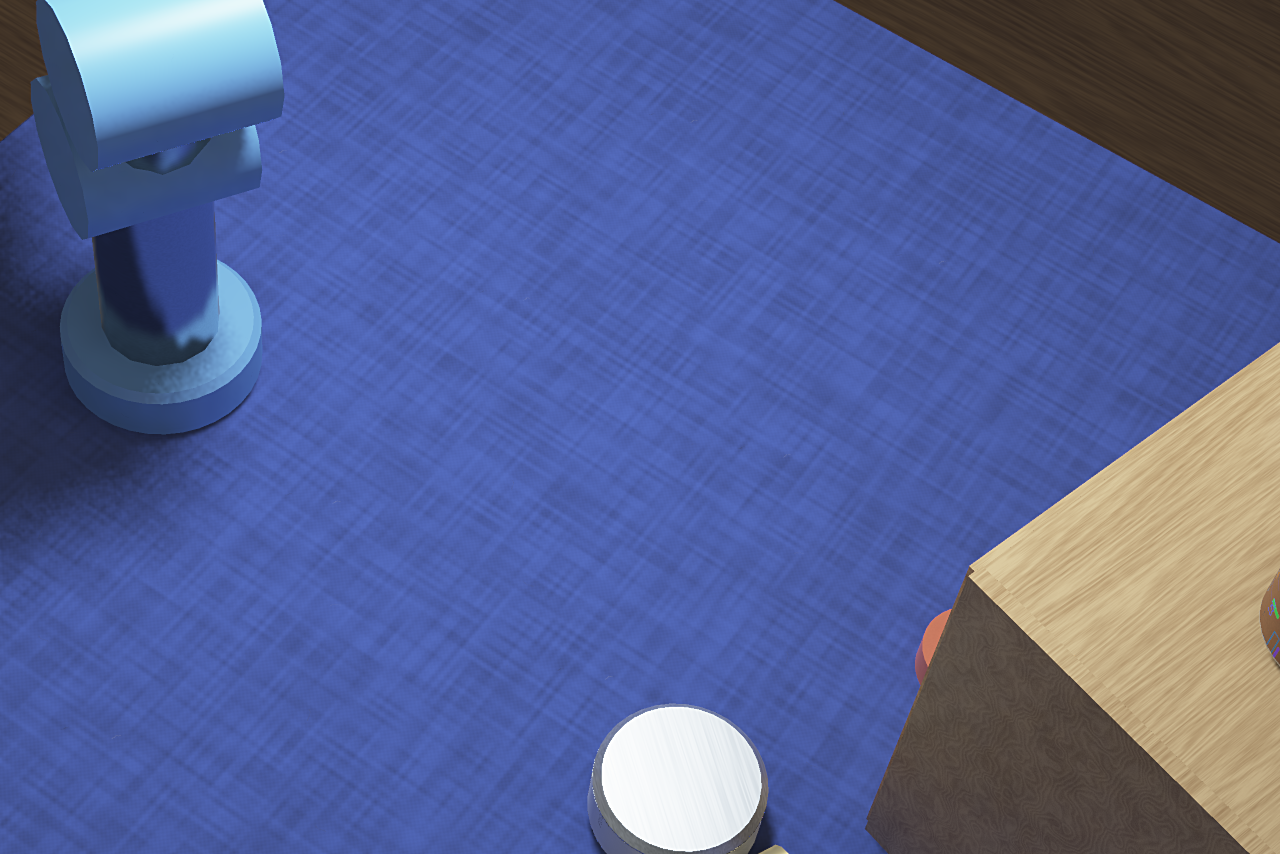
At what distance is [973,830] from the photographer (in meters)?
1.123

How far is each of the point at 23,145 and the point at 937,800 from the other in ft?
2.128

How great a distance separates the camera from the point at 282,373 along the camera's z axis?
133.0cm

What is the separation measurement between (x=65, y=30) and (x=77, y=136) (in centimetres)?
6.4

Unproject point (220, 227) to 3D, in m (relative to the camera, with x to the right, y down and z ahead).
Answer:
(-0.236, -0.112, 1.384)

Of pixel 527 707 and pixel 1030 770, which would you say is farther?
pixel 527 707

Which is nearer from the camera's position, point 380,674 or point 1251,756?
point 1251,756

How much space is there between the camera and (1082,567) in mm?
1029

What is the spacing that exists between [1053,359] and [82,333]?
53.7 centimetres

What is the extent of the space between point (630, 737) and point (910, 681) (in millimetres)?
163

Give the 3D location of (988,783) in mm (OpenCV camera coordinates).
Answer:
(155, 158, 1091)

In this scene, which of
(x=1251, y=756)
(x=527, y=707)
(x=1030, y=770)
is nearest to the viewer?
(x=1251, y=756)

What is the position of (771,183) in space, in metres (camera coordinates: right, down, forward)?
(0.077, -0.143, 1.448)

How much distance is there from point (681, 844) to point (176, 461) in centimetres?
34.5

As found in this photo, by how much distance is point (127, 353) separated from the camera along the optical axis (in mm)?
1278

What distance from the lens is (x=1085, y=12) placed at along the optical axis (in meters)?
2.715

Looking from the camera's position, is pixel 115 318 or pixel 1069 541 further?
pixel 115 318

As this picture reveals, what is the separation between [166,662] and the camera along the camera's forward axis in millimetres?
1220

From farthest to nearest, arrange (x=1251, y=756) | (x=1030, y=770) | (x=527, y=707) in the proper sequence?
1. (x=527, y=707)
2. (x=1030, y=770)
3. (x=1251, y=756)

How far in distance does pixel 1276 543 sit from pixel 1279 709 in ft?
0.268

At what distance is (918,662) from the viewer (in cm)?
125.8

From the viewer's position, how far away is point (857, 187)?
1454 millimetres

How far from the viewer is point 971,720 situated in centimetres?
107.6
